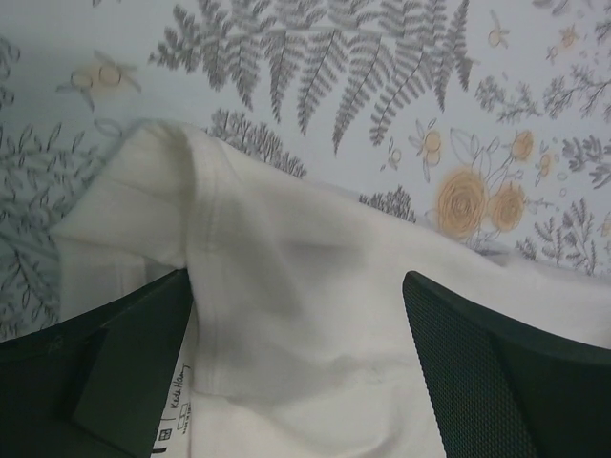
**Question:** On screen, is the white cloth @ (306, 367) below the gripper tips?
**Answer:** Yes.

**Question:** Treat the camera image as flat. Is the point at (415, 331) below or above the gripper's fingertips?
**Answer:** Below.

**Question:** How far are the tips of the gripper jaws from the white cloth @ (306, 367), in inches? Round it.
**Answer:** 2 inches.

